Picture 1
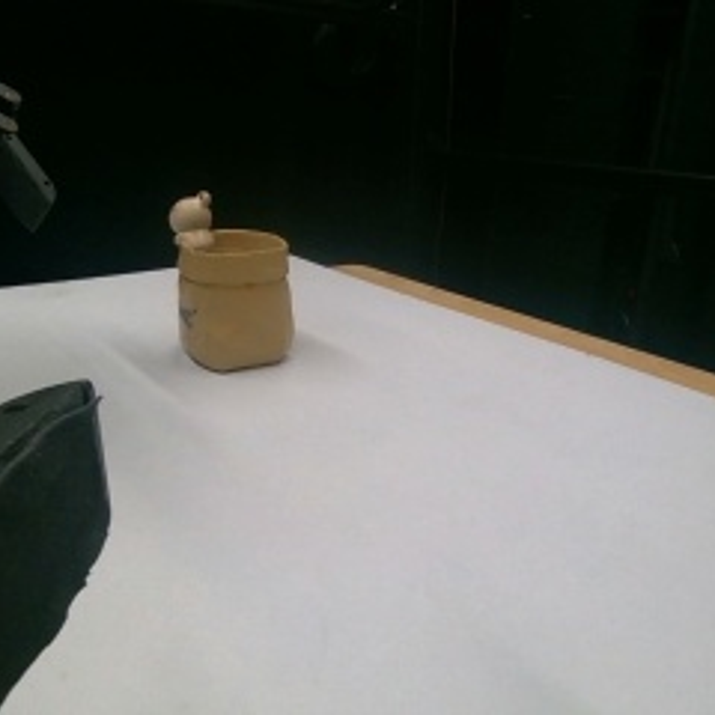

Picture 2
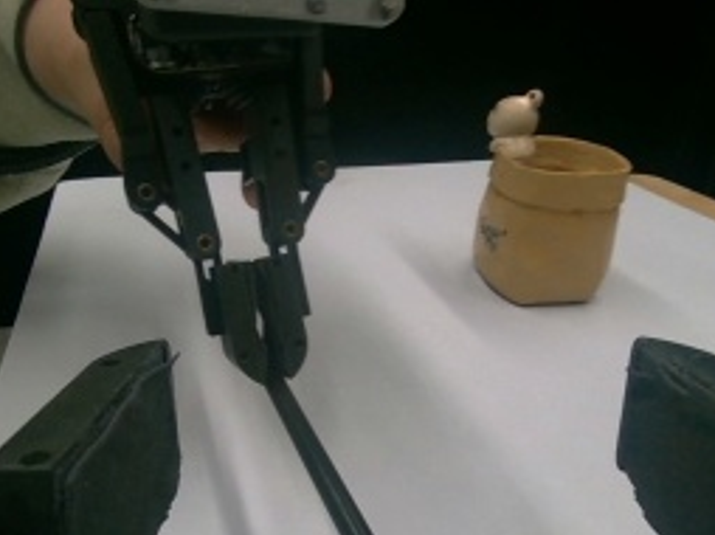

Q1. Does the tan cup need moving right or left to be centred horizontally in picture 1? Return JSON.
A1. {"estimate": "right"}

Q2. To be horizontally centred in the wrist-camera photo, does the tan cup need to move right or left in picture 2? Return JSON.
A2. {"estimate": "left"}

